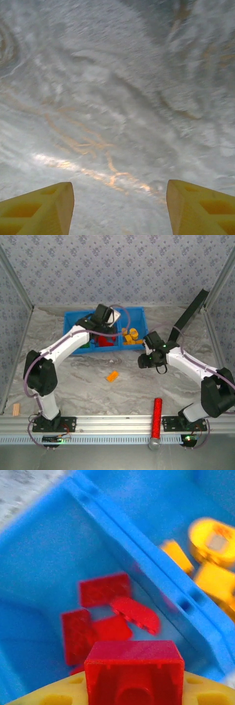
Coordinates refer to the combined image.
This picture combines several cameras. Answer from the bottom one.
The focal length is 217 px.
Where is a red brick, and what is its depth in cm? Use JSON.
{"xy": [133, 660], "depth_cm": 7.4}
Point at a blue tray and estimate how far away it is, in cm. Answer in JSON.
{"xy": [173, 588], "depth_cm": 16.2}
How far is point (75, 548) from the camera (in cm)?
27.6
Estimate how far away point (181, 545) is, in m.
0.283
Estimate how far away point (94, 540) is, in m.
0.287
